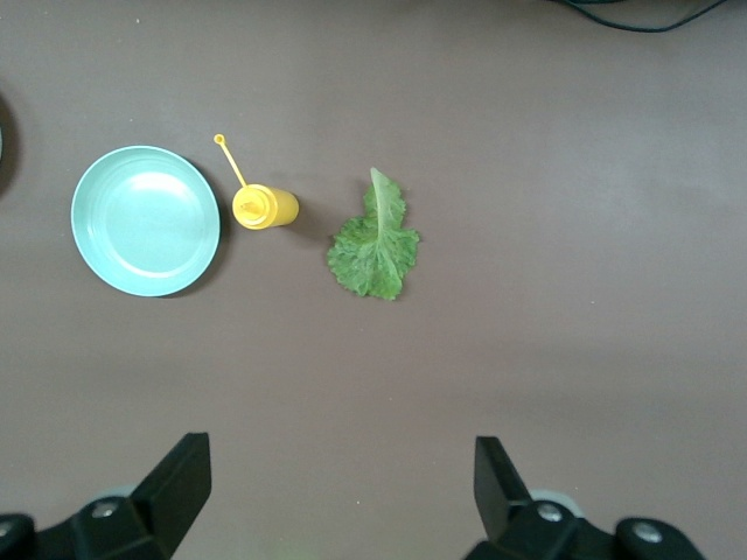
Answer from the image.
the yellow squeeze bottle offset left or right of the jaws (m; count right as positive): -0.103
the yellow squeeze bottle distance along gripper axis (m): 0.317
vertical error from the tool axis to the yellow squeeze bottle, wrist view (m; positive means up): 0.101
